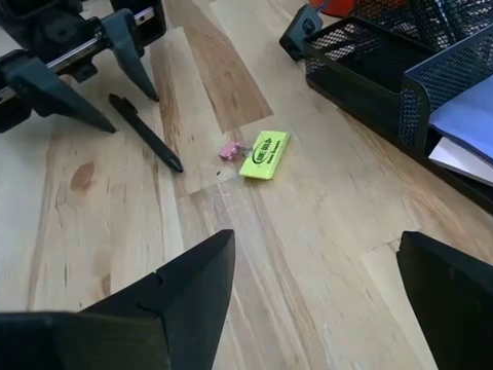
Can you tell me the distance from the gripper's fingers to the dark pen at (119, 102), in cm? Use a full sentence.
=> The dark pen at (119, 102) lies roughly 26.4 cm from the fingertips.
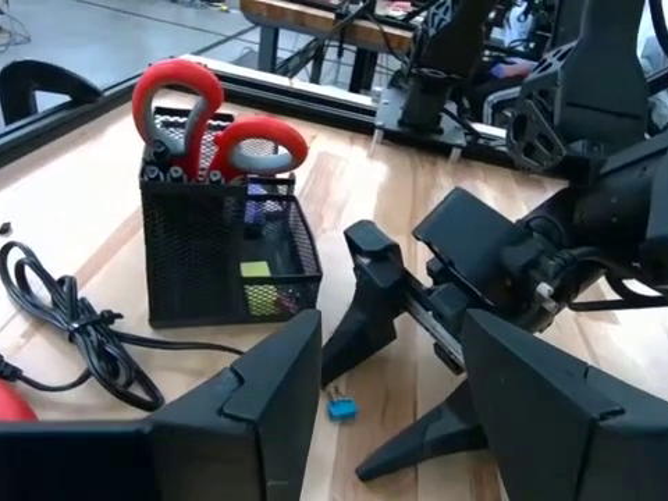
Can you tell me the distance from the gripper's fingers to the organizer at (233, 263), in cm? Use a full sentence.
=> The organizer at (233, 263) lies roughly 17.4 cm from the fingertips.
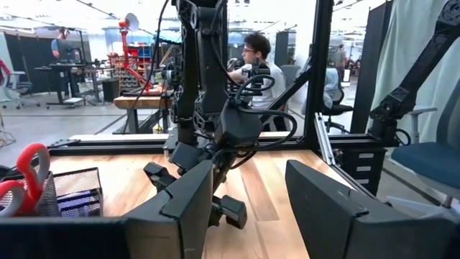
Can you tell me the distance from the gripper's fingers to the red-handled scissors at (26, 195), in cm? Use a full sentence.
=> The red-handled scissors at (26, 195) lies roughly 26.1 cm from the fingertips.
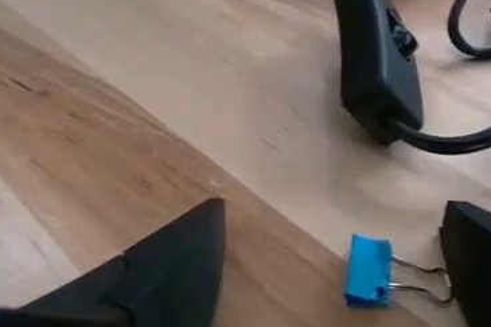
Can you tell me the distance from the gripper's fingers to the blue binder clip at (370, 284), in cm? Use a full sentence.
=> The blue binder clip at (370, 284) lies roughly 1.9 cm from the fingertips.
